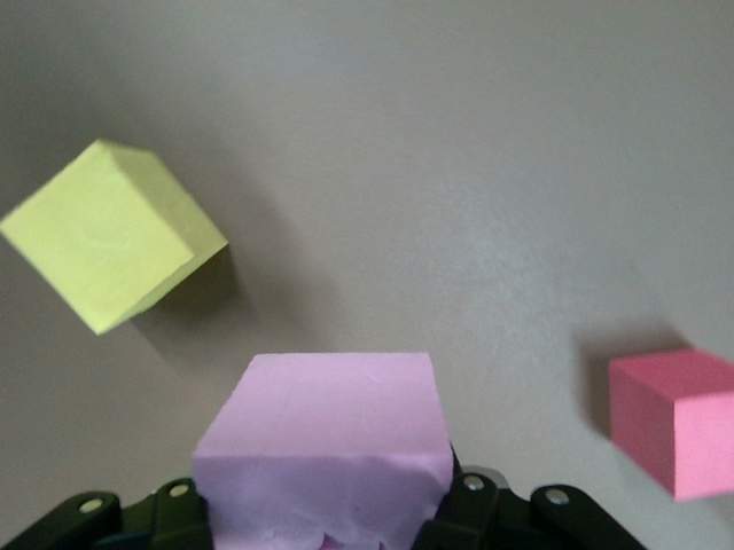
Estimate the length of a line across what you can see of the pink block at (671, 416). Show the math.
Real size ≈ 8.5 cm
Edges: (671, 352), (671, 493)
Apparent size = 493 - 352 = 141 px
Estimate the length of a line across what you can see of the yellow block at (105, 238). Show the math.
Real size ≈ 8.0 cm
Edges: (51, 285), (175, 180)
Apparent size = √((175 - 51)² + (285 - 180)²) = 162 px
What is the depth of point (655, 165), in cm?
26.2
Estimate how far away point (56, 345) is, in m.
0.262
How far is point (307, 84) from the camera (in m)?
0.243
